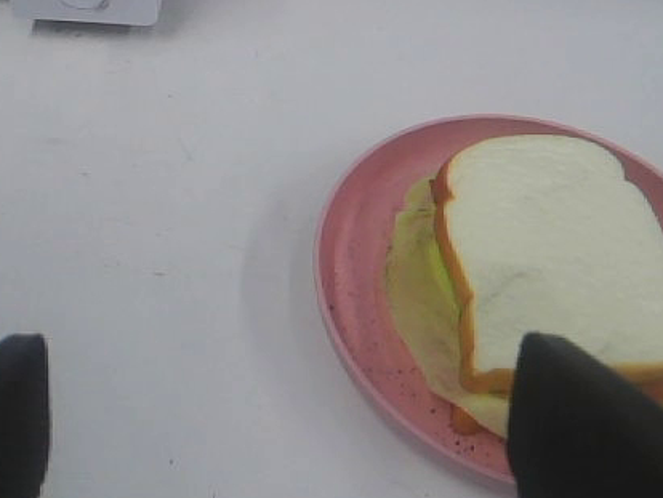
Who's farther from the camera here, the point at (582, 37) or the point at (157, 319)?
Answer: the point at (582, 37)
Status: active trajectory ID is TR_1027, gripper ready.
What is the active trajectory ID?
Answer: The active trajectory ID is TR_1027.
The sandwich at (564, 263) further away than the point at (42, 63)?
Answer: no
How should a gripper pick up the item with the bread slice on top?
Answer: Gently, keeping its layers together
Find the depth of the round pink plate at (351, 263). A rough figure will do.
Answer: 417 mm
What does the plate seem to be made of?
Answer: Probably plastic
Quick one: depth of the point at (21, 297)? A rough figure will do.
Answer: 401 mm
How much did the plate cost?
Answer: Can't tell from the photo
